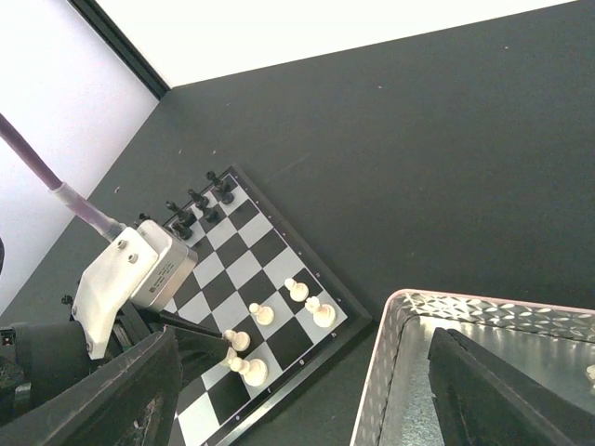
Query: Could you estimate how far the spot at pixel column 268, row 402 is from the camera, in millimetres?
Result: 266 millimeters
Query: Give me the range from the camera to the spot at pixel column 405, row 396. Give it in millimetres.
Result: 238 millimeters
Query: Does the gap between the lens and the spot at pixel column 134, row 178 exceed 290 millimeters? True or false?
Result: True
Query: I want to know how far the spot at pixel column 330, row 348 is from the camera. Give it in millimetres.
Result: 268 millimeters
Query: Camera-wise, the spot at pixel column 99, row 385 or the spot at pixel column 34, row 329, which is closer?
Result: The spot at pixel column 99, row 385
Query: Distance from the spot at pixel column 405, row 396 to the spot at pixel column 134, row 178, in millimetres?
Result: 541 millimeters
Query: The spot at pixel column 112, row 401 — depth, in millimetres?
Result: 63 millimeters
